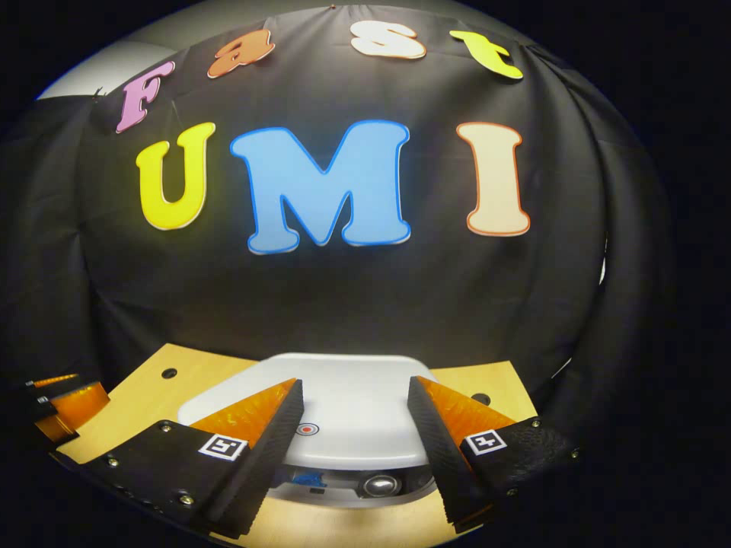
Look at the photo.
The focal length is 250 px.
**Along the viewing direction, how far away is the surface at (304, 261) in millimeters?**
480

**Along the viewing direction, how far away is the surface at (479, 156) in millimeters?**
407

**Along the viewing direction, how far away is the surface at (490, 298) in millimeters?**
521

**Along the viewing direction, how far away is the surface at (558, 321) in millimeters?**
530

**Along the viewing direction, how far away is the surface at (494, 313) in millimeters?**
536

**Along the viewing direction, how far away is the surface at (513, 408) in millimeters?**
421

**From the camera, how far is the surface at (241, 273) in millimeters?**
488

